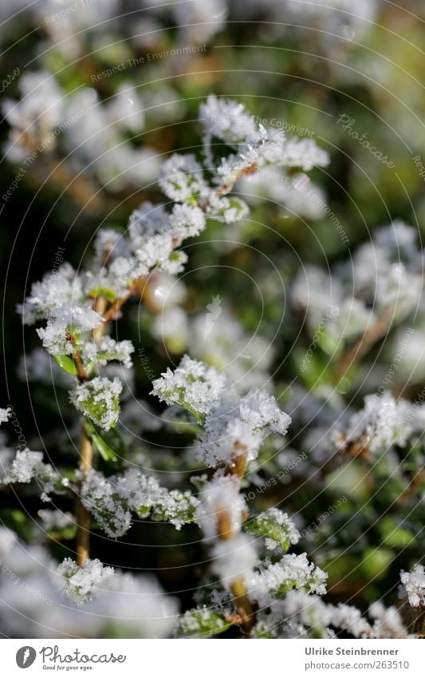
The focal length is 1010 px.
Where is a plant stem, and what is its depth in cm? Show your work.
Location: (86, 461)
Opposite edges: (79, 565), (100, 296)
Size in pixels = sqrt((100 - 79)^2 + (565 - 296)^2) = 270 px
Physical size: about 4.5 cm
Depth = focal length * physical size / size in pixels = 1010 * 4.5 / 270 = 16.8 cm
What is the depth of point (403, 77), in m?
0.22
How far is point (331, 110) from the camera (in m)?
0.21
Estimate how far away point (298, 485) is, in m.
0.18
